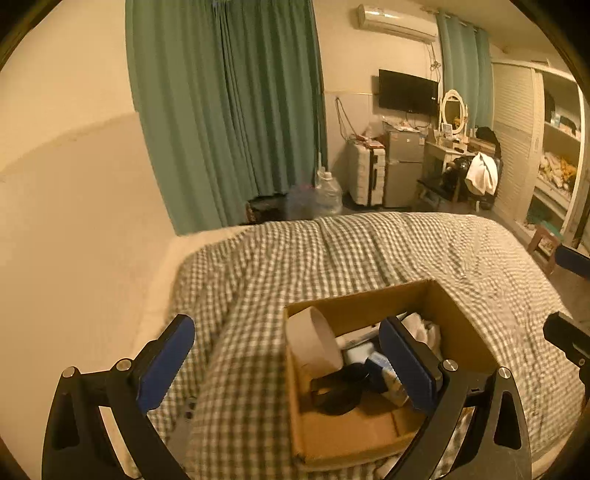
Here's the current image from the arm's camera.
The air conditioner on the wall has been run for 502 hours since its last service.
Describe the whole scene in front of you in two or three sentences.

I'm looking at a bedroom where an open cardboard box of assorted items sits on a bed with a checked cover. Green curtains hang at the back, near a wall-mounted screen, a white suitcase and a small fridge. A dressing table with an oval mirror and an open wardrobe are on the right.

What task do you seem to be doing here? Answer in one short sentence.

I seem to be picking items out of a container or putting them into it.

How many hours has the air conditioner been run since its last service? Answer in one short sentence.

It has been run for 502 hours since its last service.

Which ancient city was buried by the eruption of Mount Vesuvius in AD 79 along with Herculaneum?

Pompeii

Which is the more faraway one, the white tape roll at 313,338 or the checked quilt at 369,247?

The checked quilt

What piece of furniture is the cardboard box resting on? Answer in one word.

Bed

